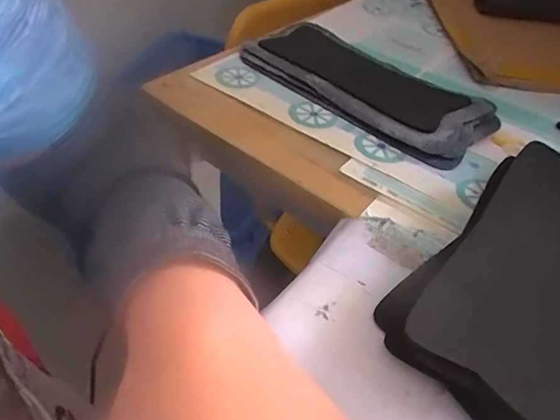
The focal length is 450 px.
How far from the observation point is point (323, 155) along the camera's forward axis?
334 millimetres

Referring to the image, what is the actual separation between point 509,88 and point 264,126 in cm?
25.3

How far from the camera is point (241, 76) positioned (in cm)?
41.4

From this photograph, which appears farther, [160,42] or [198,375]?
[160,42]

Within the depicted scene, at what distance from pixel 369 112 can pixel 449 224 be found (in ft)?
0.41

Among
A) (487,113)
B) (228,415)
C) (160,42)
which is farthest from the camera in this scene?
(160,42)

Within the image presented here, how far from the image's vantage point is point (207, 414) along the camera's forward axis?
14.4 centimetres

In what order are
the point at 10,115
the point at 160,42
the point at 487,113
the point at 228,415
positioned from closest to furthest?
1. the point at 228,415
2. the point at 10,115
3. the point at 487,113
4. the point at 160,42

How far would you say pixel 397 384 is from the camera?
0.21m

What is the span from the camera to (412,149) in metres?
0.34

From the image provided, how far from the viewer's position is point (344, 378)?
8.06 inches

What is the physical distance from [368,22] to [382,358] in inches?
18.62

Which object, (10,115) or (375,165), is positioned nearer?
(10,115)

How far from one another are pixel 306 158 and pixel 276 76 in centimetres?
12.3

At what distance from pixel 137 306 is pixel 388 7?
0.54m

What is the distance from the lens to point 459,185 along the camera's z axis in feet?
1.05

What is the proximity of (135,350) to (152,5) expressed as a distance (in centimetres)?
127.9

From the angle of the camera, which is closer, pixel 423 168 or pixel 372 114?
pixel 423 168

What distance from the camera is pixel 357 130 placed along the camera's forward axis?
0.36 meters

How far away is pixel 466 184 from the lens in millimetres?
320

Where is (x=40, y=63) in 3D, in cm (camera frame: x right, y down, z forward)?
(-13.5, -8.3, 25.2)

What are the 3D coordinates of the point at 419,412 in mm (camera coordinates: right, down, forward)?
(63, 92, 202)

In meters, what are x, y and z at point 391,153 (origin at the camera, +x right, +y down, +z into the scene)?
(0.085, -0.043, 0.340)
